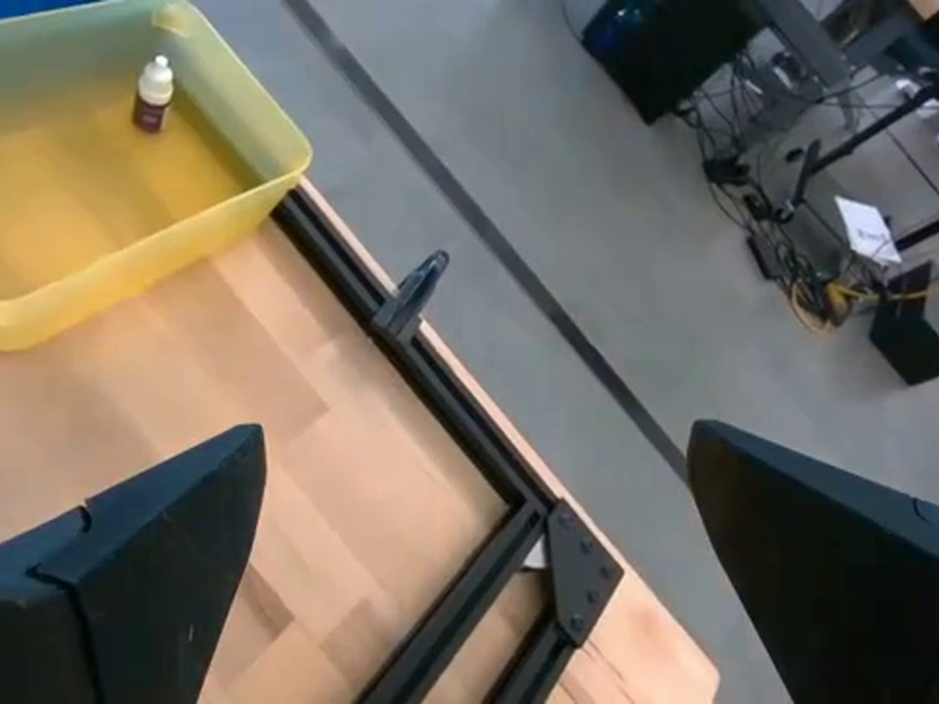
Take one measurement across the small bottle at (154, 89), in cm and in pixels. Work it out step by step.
Actual size ≈ 4.3 cm
Edges: (142, 127), (166, 57)
Apparent size = √((166 - 142)² + (127 - 57)²) = 74 px
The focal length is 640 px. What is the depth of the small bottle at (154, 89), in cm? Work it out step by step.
Distance from the camera = focal length × actual size / apparent size = 640 × 4.3 / 74 = 37.2 cm
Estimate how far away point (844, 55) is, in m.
2.17
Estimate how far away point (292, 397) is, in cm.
35.0
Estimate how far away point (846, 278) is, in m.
2.51
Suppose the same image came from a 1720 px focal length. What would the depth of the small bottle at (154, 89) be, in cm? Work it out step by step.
Distance from the camera = focal length × actual size / apparent size = 1720 × 4.3 / 74 = 99.9 cm
